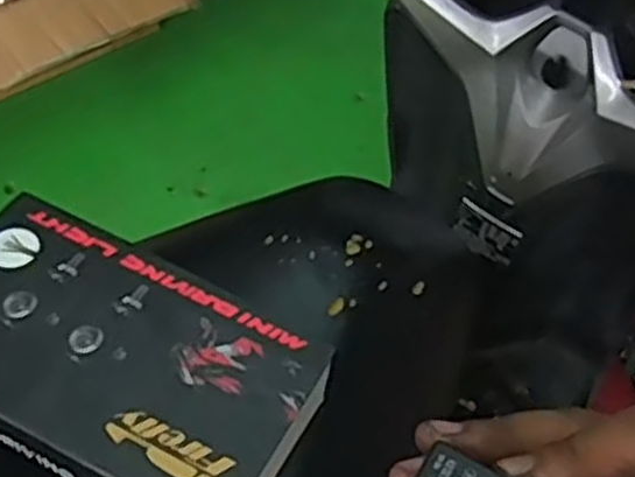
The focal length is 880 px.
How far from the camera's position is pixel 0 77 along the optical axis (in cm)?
171.2

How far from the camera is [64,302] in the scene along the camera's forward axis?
1.659ft

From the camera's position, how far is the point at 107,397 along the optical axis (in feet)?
1.536

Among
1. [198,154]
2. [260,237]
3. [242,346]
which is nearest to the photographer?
[242,346]

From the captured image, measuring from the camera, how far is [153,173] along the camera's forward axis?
1.870 meters

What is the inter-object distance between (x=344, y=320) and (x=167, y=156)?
1345 millimetres

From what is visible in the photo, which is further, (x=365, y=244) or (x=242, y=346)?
(x=365, y=244)

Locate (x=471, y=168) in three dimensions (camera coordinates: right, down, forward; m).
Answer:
(0.177, -0.080, 0.992)

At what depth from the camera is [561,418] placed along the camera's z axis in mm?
265

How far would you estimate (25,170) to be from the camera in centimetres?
189.5

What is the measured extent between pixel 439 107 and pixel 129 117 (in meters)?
1.074

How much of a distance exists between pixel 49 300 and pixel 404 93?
0.622m

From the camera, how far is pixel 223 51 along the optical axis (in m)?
1.951

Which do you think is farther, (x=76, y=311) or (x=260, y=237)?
(x=260, y=237)

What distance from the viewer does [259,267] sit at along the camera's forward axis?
59.7cm

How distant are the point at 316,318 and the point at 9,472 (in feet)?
0.676

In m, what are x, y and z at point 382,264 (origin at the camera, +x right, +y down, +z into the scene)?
(0.048, 0.018, 0.629)

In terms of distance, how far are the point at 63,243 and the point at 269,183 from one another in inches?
54.98

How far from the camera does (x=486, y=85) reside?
0.915 metres

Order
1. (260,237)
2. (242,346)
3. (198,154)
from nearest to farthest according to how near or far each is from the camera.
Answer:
1. (242,346)
2. (260,237)
3. (198,154)

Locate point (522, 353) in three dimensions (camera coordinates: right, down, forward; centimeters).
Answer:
(27.6, 15.5, 116.1)

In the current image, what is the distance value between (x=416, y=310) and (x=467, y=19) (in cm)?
37.3
